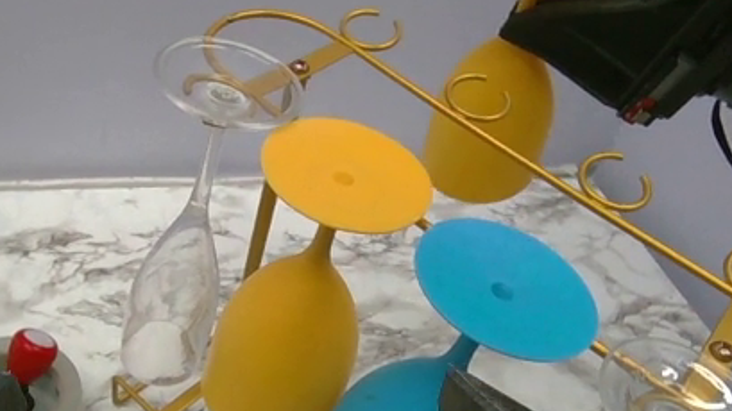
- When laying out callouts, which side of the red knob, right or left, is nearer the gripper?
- right
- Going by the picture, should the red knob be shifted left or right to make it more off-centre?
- left
